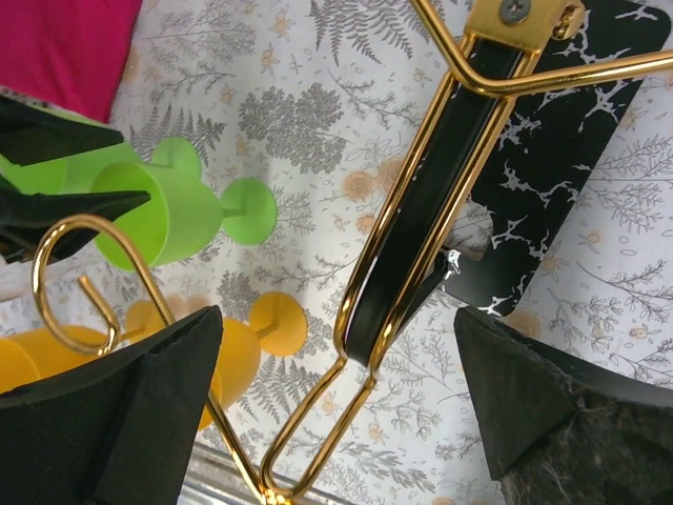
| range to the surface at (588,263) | 13.9 inches. |
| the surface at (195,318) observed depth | 4.9 inches. |
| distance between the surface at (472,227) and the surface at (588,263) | 4.0 inches. |
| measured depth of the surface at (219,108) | 18.1 inches. |
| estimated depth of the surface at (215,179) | 18.6 inches. |
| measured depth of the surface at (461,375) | 15.9 inches. |
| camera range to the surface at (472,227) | 15.0 inches. |
